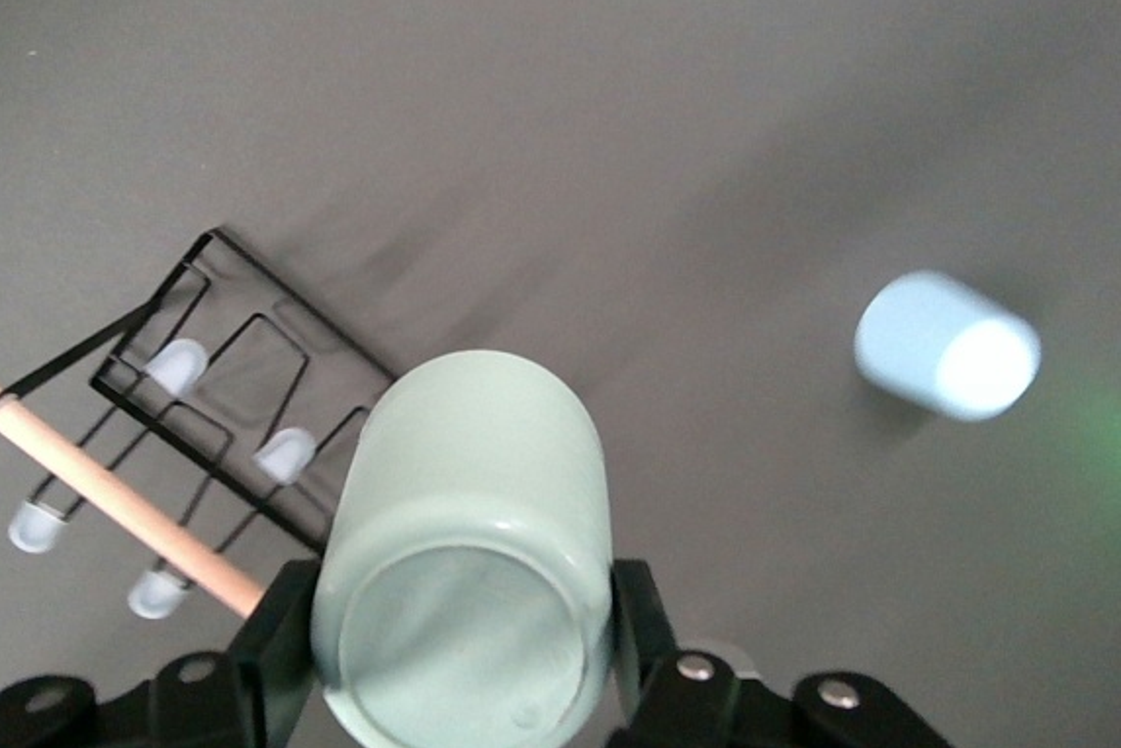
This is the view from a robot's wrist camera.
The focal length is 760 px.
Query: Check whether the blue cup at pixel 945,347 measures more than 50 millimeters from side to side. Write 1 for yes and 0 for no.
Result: 1
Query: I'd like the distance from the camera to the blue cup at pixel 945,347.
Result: The depth is 42.6 centimeters.
